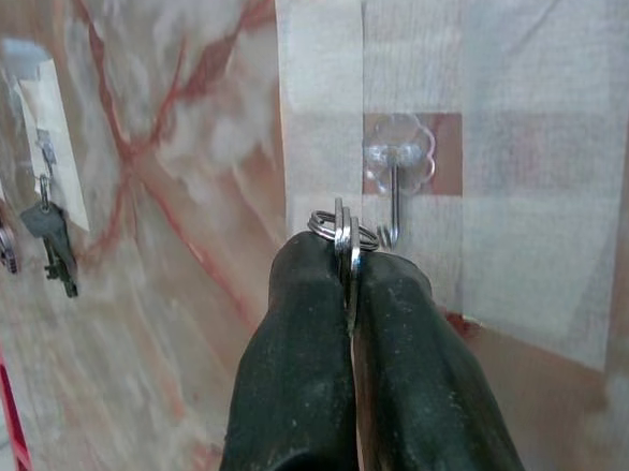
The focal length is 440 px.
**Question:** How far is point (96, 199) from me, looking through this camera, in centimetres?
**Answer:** I'd estimate 27.7 cm.

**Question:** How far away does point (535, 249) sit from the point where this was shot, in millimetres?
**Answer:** It's 103 mm away.

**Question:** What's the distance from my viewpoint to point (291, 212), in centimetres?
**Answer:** The camera is 15.7 cm from point (291, 212).

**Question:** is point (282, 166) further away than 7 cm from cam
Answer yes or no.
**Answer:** Yes.

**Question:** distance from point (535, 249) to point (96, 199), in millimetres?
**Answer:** Just about 260 mm.

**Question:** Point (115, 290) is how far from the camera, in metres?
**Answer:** I'd say 0.291 m.

